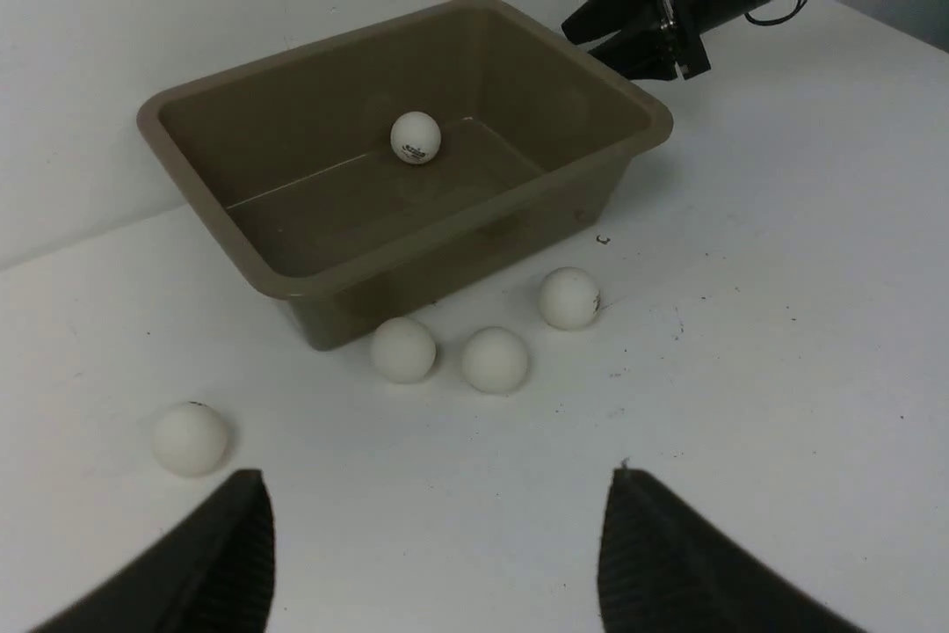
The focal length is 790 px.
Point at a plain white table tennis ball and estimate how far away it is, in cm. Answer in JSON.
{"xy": [493, 361], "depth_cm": 46.8}
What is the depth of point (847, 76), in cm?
77.9
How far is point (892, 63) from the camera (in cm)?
80.0
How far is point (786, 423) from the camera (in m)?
0.489
